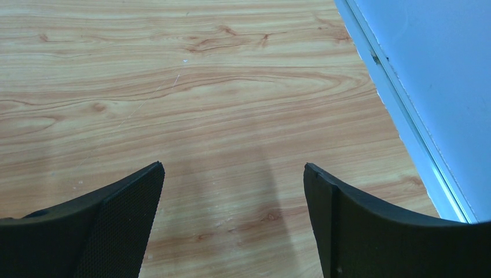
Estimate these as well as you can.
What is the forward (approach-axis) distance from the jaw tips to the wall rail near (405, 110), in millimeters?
Still 126 mm.
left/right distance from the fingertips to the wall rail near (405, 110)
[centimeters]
From here, 19.2 cm to the right.
